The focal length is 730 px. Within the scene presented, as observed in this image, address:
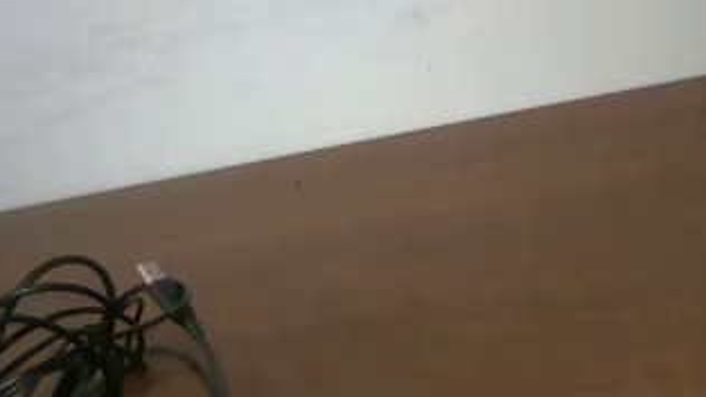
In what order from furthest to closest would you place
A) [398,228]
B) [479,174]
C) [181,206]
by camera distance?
[181,206]
[479,174]
[398,228]

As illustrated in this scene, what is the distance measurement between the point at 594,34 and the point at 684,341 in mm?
320

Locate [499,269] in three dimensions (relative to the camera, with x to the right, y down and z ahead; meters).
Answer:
(0.088, 0.042, 0.425)

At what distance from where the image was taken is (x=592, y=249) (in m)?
0.414

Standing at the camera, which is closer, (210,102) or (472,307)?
(472,307)

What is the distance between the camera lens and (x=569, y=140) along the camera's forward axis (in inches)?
21.19

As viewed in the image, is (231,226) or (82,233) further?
(82,233)

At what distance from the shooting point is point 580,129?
548 mm

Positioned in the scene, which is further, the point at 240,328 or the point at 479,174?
the point at 479,174

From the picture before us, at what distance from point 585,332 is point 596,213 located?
0.110 metres

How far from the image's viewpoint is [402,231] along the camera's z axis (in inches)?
19.67

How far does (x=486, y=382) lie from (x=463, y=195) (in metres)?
0.189

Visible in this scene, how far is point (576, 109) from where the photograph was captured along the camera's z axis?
1.908 ft

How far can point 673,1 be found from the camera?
1.792 feet

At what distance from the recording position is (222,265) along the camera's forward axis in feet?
1.760

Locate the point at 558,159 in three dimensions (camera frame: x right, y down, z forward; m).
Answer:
(0.150, -0.029, 0.519)

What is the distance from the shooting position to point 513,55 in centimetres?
59.6

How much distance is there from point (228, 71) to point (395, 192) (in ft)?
0.677

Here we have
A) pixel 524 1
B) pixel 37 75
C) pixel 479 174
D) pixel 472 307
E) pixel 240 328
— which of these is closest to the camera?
pixel 472 307

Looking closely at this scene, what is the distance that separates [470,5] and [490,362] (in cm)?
32.5

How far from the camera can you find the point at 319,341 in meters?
0.419

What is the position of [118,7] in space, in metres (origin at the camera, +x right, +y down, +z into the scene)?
(-0.196, -0.162, 0.647)

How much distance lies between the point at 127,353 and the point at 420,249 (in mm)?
185
